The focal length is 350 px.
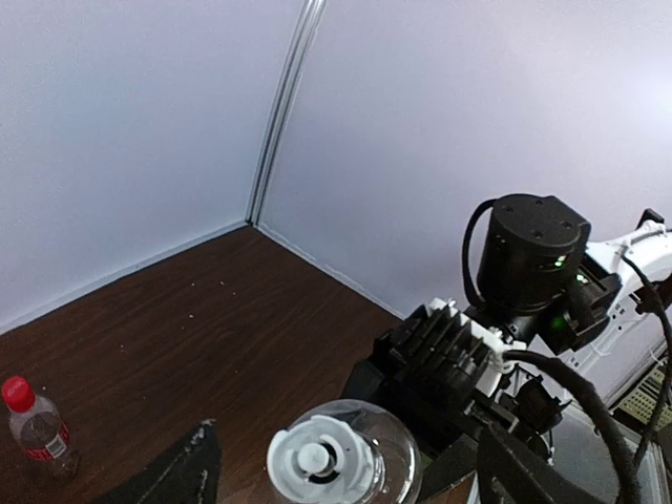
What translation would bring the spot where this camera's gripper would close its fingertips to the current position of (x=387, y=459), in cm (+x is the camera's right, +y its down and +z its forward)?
(1.4, 1.7, 1.8)

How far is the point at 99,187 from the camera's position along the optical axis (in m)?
0.475

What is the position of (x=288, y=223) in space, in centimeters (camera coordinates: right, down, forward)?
(-14.6, -10.1, 89.2)

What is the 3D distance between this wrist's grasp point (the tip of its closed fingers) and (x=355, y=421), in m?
0.039

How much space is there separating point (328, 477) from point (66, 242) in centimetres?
58.6

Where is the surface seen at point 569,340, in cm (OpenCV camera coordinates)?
(16.9, 5.9, 22.5)

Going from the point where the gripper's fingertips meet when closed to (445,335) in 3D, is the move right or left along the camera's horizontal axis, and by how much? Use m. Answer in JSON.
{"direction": "right", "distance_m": 0.035}

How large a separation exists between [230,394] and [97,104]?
0.476 metres

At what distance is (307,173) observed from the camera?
81.9 centimetres

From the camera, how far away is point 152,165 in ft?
1.830

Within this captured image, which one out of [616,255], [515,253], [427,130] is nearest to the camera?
[515,253]

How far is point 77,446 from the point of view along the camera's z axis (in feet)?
1.019

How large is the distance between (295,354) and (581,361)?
45.7cm

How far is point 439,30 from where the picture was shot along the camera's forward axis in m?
0.571

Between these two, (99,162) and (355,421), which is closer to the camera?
(355,421)

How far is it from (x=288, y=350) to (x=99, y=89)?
51.9 centimetres

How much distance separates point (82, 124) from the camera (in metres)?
0.394

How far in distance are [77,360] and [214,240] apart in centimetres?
42.6

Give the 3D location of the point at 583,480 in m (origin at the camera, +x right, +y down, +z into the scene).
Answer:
(0.463, 0.423, 0.489)

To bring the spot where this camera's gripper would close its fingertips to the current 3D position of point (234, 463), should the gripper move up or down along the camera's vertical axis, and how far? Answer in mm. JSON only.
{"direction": "down", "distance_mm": 203}

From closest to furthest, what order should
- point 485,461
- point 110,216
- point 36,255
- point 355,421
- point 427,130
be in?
point 485,461 < point 355,421 < point 36,255 < point 110,216 < point 427,130

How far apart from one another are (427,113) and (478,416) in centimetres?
61.6

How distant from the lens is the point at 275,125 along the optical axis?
0.790m

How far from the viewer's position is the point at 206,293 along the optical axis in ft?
2.055

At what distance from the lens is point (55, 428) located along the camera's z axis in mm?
243

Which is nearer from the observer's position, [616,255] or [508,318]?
[508,318]

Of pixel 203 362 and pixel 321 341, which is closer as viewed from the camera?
pixel 203 362
